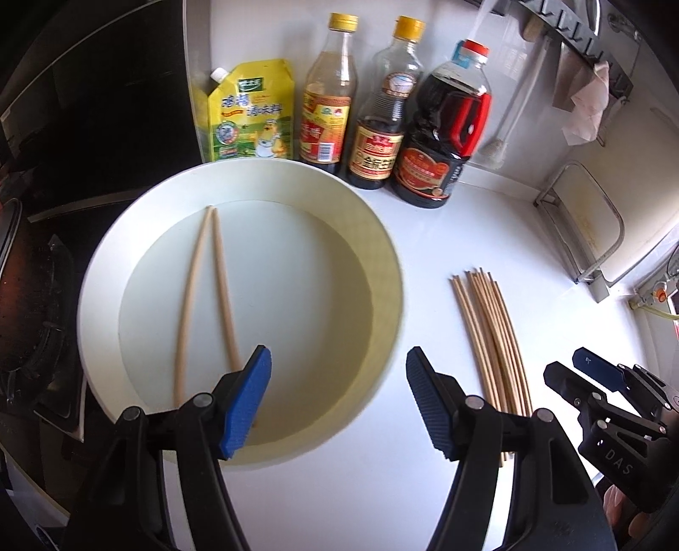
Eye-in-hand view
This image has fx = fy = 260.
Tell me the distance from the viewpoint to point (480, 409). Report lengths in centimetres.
7
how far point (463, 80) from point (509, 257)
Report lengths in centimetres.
27
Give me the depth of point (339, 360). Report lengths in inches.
8
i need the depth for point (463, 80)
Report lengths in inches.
8
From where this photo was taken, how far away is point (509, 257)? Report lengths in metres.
0.35
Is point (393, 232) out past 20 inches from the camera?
No
